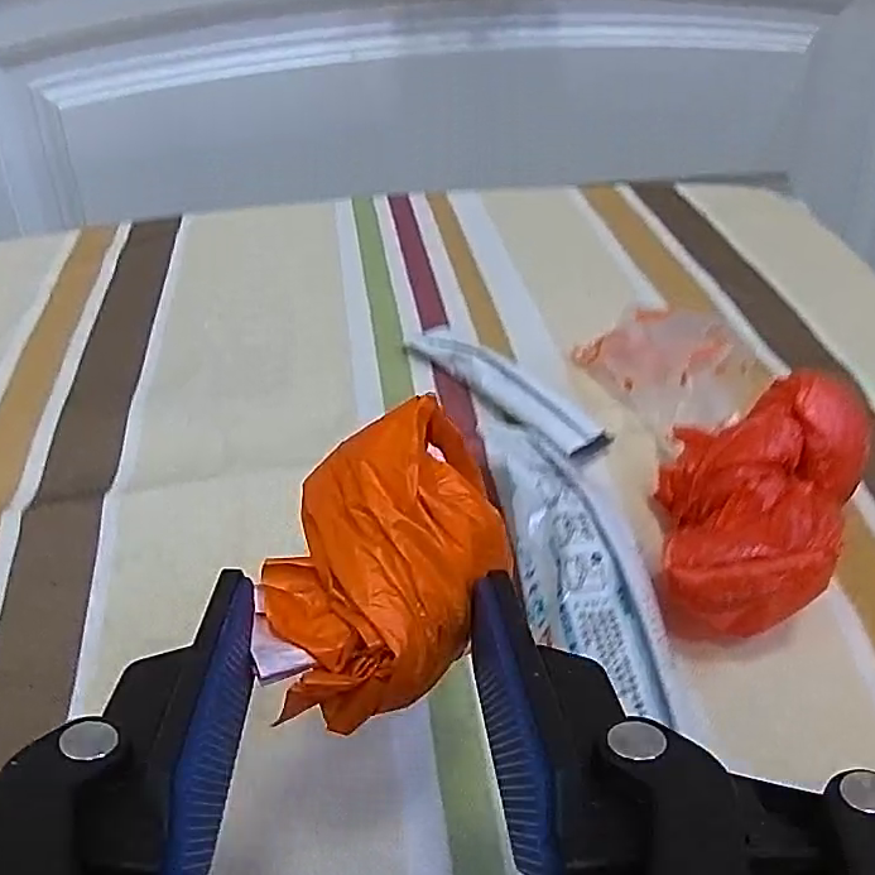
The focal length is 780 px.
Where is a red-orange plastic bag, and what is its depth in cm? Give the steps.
Location: (403, 530)
Endpoints: (272, 629), (492, 505)
Span in the image = sqrt((492 - 272)^2 + (629 - 505)^2) = 253 px
Physical span: about 3.9 cm
Depth = focal length * physical span / span in the image = 780 * 3.9 / 253 = 12.0 cm
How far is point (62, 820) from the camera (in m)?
0.061
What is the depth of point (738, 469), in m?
0.195
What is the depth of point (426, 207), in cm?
41.4
